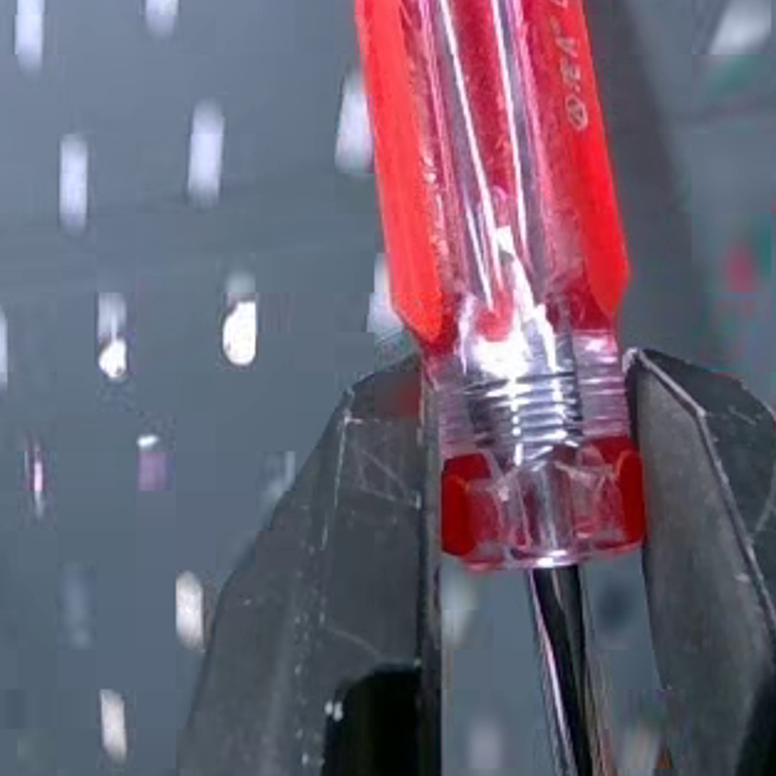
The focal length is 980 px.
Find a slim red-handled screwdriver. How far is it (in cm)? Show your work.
Pixel: (494, 177)
Edge pixels: (402, 317), (623, 288)
Span in the image = √((623 − 402)² + (317 − 288)²) = 223 px
True span ≈ 2.2 cm
Distance from the camera = focal length × true span ÷ span in the image = 980 × 2.2 ÷ 223 = 9.7 cm
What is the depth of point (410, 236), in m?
0.100
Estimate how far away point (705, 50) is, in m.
0.117
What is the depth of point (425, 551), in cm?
6.9
